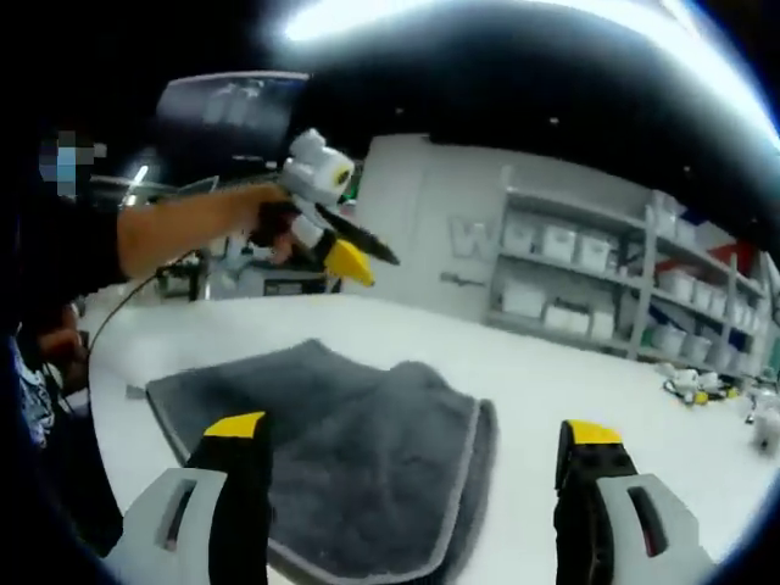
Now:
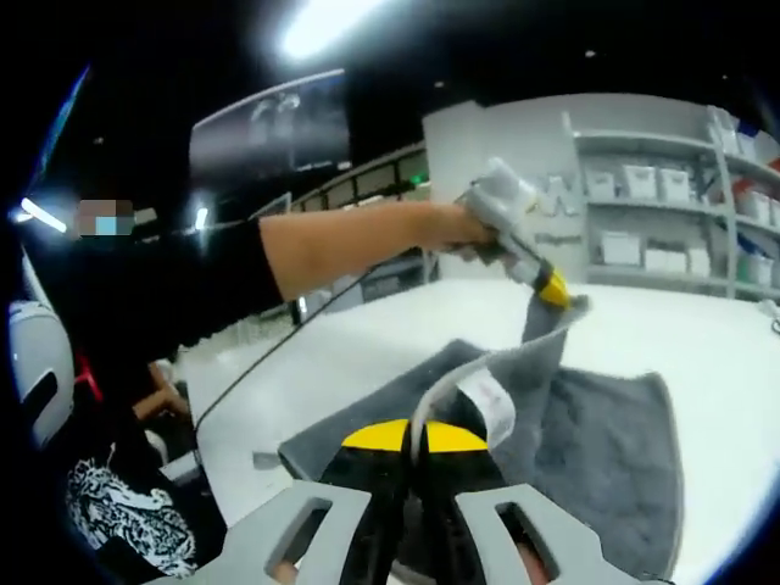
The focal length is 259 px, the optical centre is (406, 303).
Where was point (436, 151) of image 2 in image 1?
[375, 174]
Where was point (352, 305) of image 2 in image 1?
[252, 301]
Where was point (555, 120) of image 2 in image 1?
[496, 172]
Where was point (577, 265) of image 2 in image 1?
[477, 307]
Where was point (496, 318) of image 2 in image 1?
[363, 333]
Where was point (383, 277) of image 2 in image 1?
[286, 281]
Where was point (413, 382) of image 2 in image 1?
[261, 362]
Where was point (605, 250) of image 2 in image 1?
[505, 299]
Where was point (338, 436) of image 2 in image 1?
[190, 386]
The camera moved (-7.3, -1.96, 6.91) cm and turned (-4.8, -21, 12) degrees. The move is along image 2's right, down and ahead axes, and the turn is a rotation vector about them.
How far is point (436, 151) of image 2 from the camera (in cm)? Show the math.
Match in image 1: (375, 174)
Lens distortion: too large to triangulate
Estimated depth: about 263.8 cm
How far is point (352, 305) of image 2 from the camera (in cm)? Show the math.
Match in image 1: (252, 301)
Lens distortion: too large to triangulate
Estimated depth: about 241.3 cm
